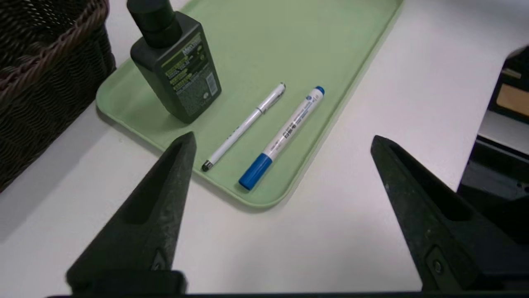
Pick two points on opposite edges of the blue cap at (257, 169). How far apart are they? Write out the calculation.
Real size ≈ 3.9 cm
Edges: (243, 186), (268, 156)
Size in the image = sqrt((268 - 243)^2 + (186 - 156)^2) = 39 px
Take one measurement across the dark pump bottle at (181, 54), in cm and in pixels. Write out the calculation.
Real size ≈ 6.7 cm
Edges: (138, 68), (207, 46)
Size in the image = sqrt((207 - 138)^2 + (68 - 46)^2) = 72 px
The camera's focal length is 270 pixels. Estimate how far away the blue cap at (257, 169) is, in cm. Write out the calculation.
Distance = focal length * real size / size in the image = 270 * 3.9 / 39 = 27.0 cm
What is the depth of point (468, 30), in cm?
34.7
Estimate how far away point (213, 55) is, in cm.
35.1
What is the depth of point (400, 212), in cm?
10.0
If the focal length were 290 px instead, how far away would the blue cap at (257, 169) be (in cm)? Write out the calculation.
Distance = focal length * real size / size in the image = 290 * 3.9 / 39 = 29.0 cm
